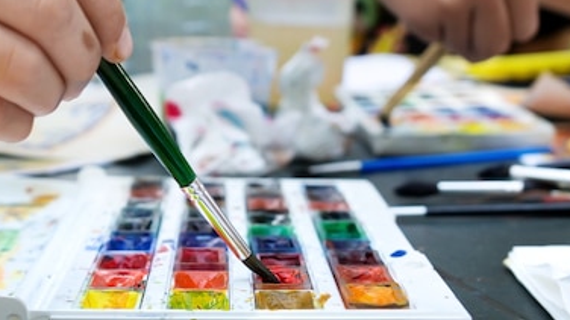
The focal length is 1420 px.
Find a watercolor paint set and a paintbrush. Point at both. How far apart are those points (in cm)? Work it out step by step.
Watercolor paint set: at (96, 263), depth ≈ 48.1 cm
Paintbrush: at (176, 163), depth ≈ 46.8 cm
Gap across the image ≈ 4.3 cm
Depth gap = 48.1 - 46.8 = 1.3 cm
Total distance = √(gap across the image² + depth gap²) = √(4.3² + 1.3²) = 4.5 cm
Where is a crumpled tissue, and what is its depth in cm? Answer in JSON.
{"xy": [249, 126], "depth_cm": 64.6}
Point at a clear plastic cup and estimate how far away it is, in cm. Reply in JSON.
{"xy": [303, 14], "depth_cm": 78.3}
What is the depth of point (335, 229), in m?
0.513
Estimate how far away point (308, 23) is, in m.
0.779
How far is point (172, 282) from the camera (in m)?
0.466
